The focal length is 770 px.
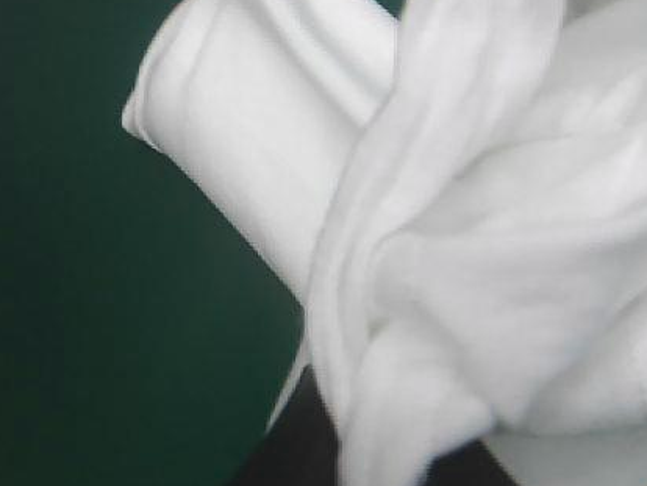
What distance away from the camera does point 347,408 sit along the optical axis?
9.8cm

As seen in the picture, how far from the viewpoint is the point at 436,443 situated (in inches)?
3.66

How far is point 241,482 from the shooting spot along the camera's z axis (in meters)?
0.086

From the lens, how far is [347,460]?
93 millimetres
